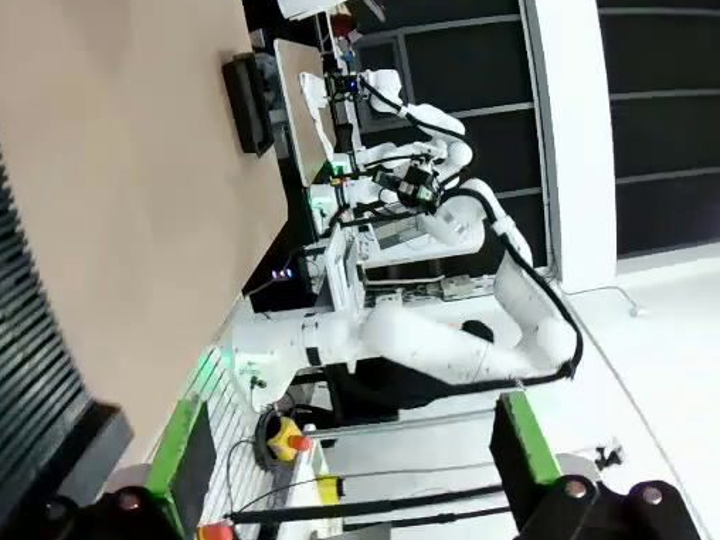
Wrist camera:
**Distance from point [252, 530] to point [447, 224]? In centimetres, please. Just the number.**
79.6

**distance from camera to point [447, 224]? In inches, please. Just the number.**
46.6

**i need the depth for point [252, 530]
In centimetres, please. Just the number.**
92.0

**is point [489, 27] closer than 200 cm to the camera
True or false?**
False

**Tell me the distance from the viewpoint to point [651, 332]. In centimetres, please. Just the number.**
414.5

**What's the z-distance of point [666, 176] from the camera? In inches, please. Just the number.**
189.1

